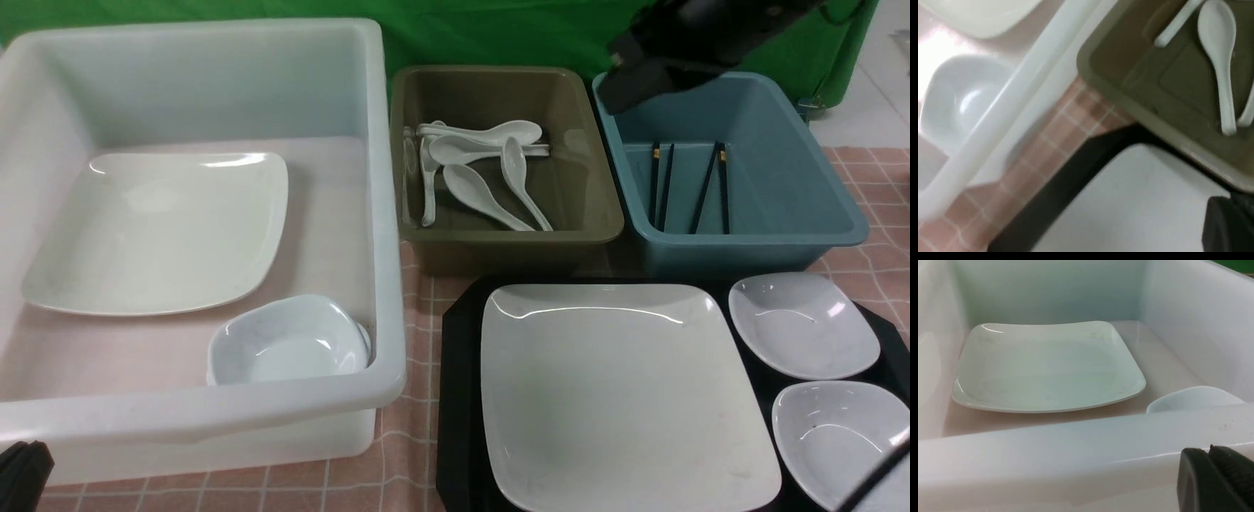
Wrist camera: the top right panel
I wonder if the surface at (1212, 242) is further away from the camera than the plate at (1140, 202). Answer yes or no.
no
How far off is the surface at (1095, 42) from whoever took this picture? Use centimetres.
31.0 centimetres
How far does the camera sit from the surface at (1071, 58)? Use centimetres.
35.8 centimetres
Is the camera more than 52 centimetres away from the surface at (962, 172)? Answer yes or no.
no
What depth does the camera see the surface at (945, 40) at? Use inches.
18.4 inches
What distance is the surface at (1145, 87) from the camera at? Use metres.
0.379 metres
